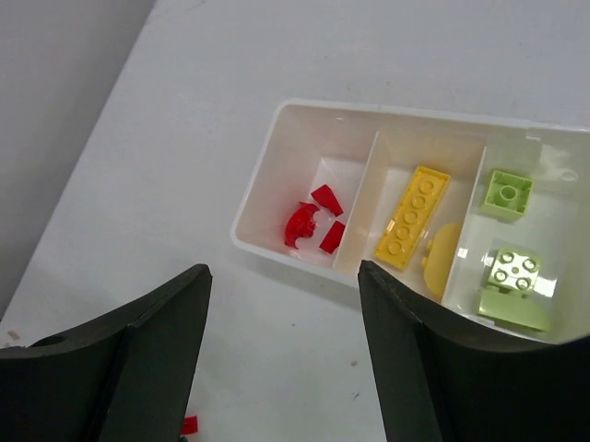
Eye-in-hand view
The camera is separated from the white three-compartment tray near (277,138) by 13 in.
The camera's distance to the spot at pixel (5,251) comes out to 24 in.
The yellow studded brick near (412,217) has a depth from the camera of 13 in.
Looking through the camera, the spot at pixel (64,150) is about 25 in away.
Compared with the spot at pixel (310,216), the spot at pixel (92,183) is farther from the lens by 7 in.
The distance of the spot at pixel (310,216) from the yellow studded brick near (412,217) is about 4 in.
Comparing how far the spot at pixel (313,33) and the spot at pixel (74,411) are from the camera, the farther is the spot at pixel (313,33).
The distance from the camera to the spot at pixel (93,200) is 21 in.
